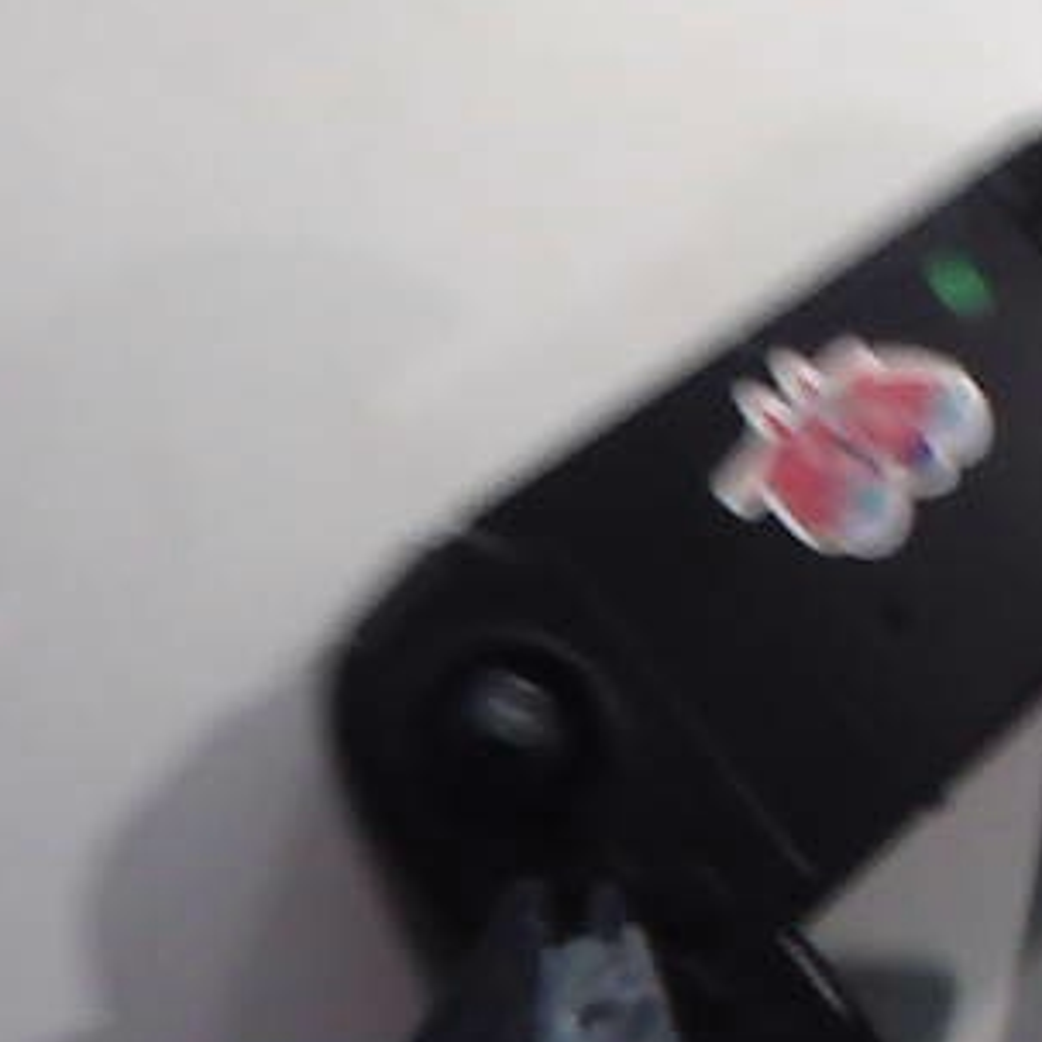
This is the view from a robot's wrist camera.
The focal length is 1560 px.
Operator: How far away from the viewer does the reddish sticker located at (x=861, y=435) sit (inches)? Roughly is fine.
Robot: 11 in or so.
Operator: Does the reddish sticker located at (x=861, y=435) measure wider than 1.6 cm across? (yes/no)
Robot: yes
